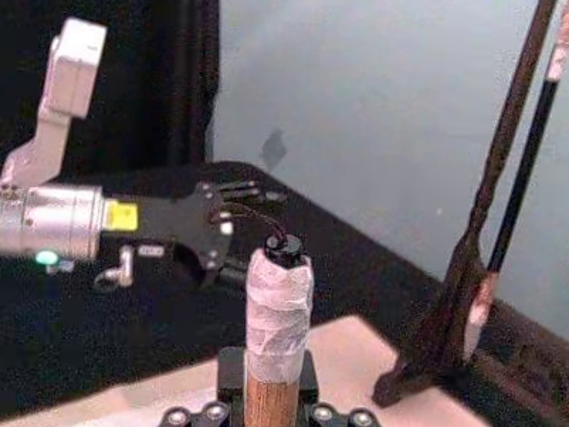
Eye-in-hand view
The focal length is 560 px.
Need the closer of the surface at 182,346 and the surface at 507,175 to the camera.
The surface at 182,346 is closer to the camera.

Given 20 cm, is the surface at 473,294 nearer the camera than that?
no

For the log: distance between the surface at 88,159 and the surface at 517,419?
They're about 81.4 cm apart.

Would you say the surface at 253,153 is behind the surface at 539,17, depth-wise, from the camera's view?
yes

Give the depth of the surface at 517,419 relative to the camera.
Maybe 46.2 cm.

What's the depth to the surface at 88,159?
100.7 cm.

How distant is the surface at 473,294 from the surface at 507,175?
Close to 20.1 cm.

